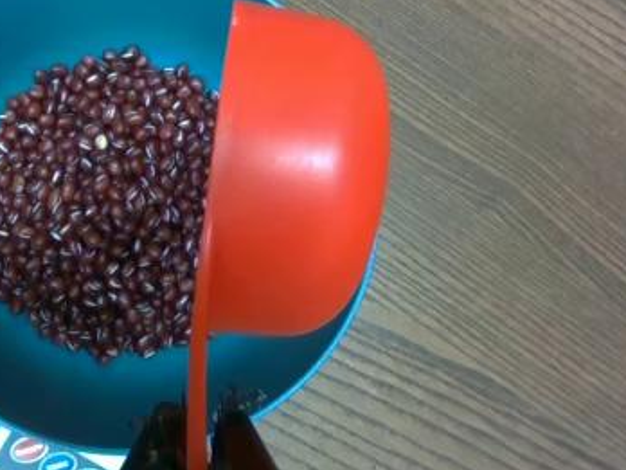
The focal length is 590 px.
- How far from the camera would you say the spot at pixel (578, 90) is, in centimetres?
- Depth: 37.8 cm.
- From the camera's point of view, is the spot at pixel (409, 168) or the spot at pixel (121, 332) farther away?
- That's the spot at pixel (409, 168).
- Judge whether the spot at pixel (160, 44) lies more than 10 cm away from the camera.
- Yep.
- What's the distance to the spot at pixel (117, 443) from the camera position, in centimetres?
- The camera is 17.5 cm from the spot at pixel (117, 443).
